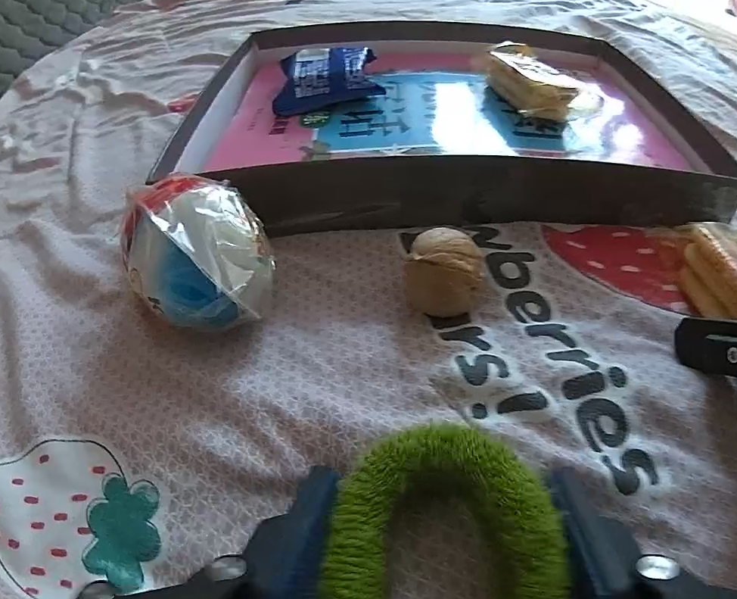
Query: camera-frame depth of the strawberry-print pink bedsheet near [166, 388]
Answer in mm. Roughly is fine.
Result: 145 mm
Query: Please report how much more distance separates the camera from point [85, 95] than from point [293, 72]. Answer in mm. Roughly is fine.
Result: 90 mm
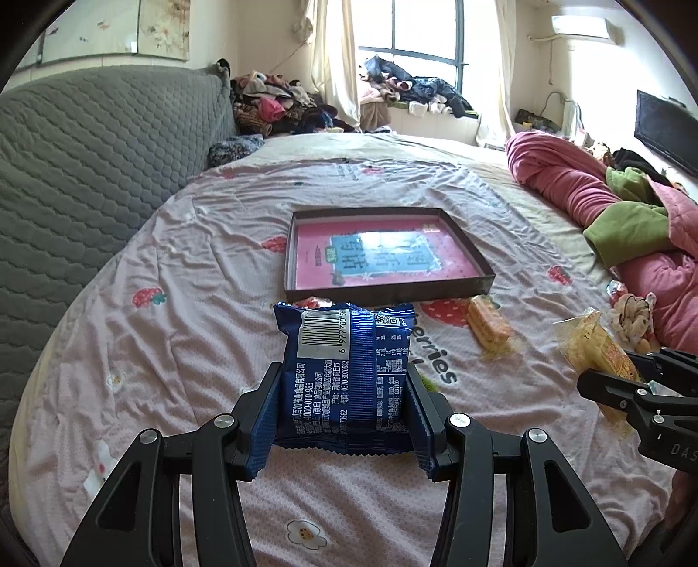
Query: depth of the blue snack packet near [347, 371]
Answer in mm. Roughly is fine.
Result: 106 mm
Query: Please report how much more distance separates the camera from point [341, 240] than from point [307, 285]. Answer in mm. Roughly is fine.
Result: 90 mm
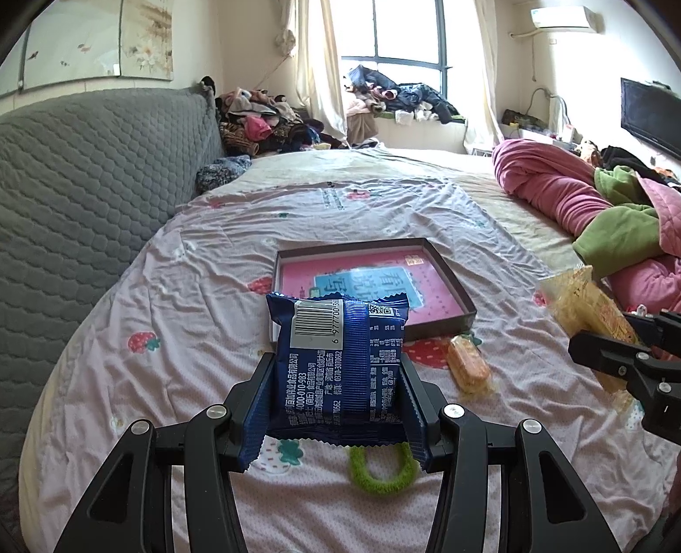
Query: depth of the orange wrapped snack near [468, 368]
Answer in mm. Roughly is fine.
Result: 287 mm
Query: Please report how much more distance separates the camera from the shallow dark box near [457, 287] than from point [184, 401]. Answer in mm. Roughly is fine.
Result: 150 mm
